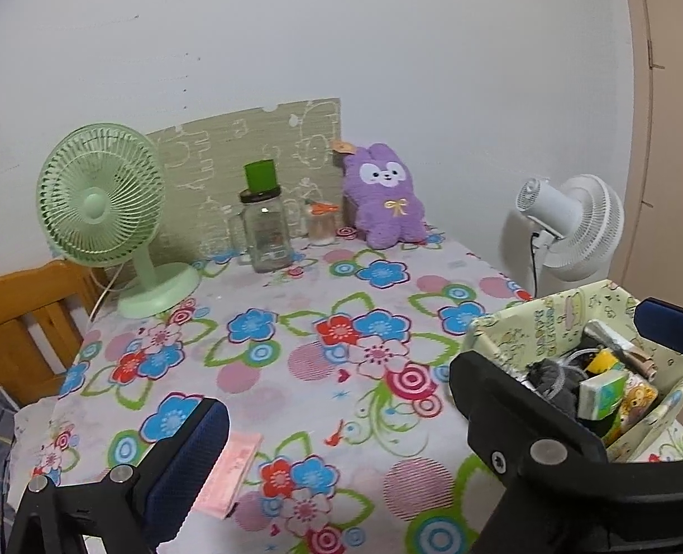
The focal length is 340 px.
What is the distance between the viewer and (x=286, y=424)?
0.31 meters

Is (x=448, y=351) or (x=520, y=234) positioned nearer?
(x=448, y=351)

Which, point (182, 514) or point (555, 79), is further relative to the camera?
point (555, 79)

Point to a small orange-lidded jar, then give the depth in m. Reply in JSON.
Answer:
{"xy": [323, 224], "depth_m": 0.660}

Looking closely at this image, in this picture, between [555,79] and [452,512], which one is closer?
[452,512]

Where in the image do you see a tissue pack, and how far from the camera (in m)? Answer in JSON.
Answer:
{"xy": [602, 397], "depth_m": 0.191}

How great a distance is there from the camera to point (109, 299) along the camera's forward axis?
0.59 meters

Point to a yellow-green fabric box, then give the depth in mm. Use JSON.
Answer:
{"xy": [517, 324], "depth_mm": 269}

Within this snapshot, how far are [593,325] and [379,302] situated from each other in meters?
0.28

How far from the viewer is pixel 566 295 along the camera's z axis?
0.28 m

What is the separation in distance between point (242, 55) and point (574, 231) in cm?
83.4

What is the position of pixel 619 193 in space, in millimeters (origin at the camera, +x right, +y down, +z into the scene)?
(1049, -350, 971)

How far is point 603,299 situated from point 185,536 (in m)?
0.47

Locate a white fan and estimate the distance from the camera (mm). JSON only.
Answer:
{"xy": [573, 227], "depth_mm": 695}

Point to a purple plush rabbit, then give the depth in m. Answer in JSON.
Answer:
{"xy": [387, 205], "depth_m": 0.622}

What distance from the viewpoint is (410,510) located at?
21.7cm

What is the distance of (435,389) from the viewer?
32.6 cm

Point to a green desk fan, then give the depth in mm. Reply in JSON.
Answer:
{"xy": [104, 205], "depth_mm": 386}

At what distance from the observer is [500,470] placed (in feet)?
0.21

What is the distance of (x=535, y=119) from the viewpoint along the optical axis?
0.77 meters

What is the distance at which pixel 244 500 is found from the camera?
23.7 cm

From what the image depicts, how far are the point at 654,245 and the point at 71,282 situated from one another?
170.3 centimetres

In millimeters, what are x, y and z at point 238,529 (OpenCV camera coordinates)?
(-88, 199, 212)
